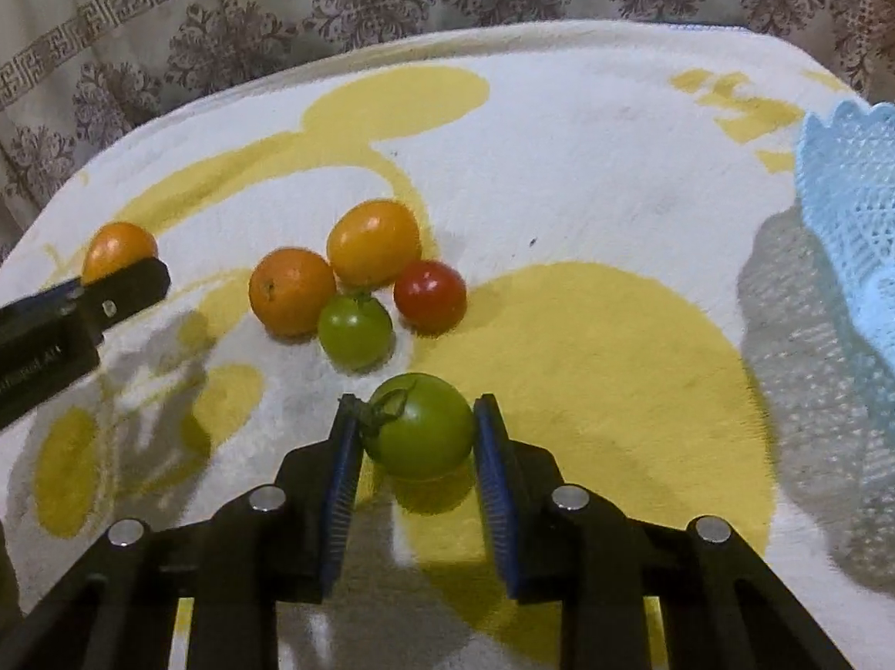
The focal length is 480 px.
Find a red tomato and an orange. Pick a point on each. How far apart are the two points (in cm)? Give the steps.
Red tomato: at (429, 292), depth: about 18.2 cm
Orange: at (293, 285), depth: about 18.6 cm
Gap in the image plane: about 5.4 cm
Depth gap = 18.6 - 18.2 = 0.4 cm
Total distance = sqrt(gap in the image plane^2 + depth gap^2) = sqrt(5.4^2 + 0.4^2) = 5.4 cm
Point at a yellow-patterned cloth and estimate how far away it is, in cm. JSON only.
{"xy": [601, 177], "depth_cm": 22.5}
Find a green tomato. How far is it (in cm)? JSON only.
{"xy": [421, 427], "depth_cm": 11.3}
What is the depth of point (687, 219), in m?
0.192
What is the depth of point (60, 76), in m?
0.432
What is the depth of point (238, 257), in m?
0.257
